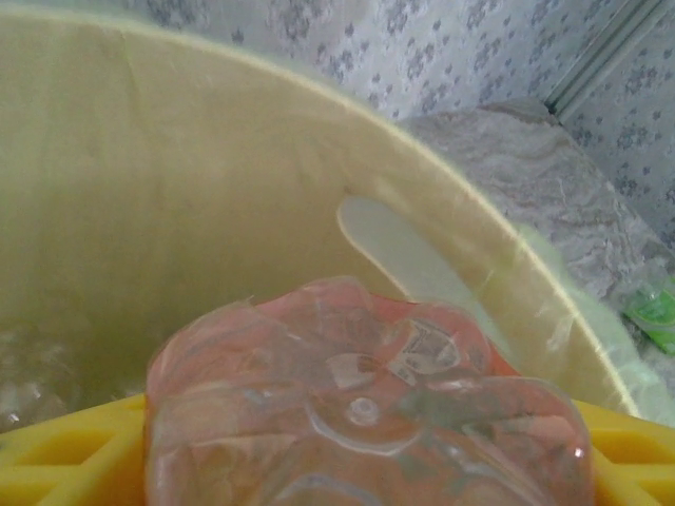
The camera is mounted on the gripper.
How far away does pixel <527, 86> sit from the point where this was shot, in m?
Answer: The depth is 0.680 m.
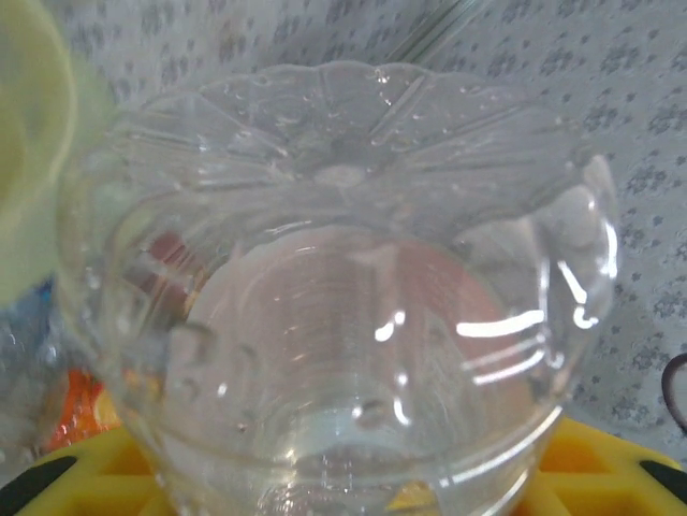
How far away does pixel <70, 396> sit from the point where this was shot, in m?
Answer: The depth is 0.333 m.
